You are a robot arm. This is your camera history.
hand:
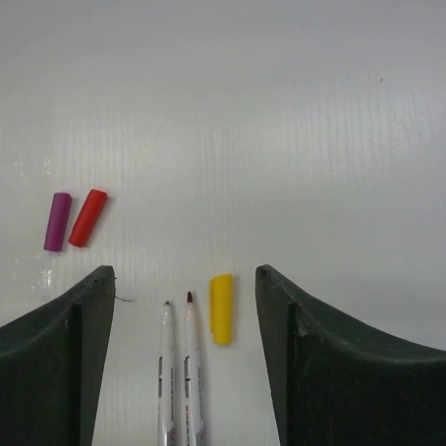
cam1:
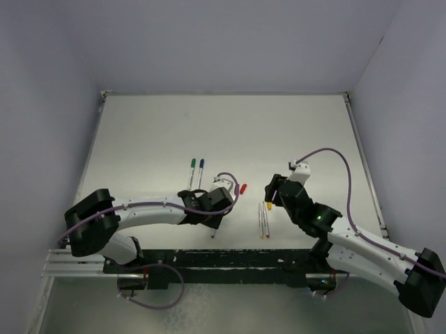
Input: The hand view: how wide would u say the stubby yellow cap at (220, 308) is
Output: 0.6 in.
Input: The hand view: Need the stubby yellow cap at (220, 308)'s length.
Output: 1.6 in.
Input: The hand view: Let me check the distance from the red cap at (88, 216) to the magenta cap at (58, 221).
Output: 0.9 in.
